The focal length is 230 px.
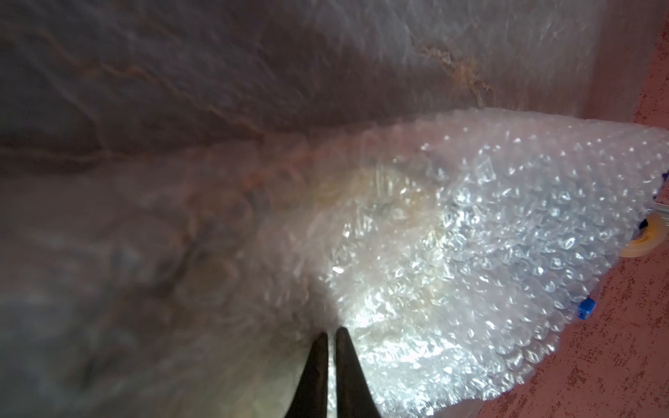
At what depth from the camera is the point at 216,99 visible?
5.4 cm

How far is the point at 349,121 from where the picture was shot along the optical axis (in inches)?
3.00

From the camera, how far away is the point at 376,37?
0.072 m

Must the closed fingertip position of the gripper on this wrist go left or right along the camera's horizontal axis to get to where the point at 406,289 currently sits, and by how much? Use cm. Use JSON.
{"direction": "right", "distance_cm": 3.4}

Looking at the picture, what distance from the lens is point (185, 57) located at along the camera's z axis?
48 millimetres

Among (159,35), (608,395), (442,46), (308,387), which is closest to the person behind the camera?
(159,35)

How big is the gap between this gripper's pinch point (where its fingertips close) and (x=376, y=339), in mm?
25

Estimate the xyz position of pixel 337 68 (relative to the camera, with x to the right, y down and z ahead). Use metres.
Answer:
(0.001, -0.038, 0.068)

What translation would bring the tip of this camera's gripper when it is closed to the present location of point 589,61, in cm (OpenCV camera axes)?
(20.6, -16.0, 9.2)

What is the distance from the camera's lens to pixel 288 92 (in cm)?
6.2

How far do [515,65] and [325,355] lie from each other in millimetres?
160

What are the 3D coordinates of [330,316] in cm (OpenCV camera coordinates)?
(-0.1, 3.9, 8.8)

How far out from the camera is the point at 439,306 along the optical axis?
11.9 cm

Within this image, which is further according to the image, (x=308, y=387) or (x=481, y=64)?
(x=481, y=64)

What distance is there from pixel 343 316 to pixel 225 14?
0.094 metres

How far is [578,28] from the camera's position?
15.6cm

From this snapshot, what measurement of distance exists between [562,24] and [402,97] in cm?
14.2

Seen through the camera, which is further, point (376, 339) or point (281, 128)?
point (376, 339)

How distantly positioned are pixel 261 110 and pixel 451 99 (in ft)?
0.275

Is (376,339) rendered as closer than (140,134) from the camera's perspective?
No

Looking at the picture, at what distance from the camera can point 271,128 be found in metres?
0.063

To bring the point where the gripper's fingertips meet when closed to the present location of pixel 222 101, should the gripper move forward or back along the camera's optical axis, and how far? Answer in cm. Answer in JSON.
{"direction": "back", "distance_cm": 4.1}

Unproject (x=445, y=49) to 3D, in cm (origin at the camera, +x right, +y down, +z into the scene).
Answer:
(4.4, -5.7, 9.1)

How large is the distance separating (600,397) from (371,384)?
30.17 inches

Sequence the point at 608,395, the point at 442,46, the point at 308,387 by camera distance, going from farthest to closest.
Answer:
the point at 608,395 → the point at 442,46 → the point at 308,387

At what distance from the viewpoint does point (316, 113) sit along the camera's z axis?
2.71 inches

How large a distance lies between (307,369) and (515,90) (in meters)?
0.164
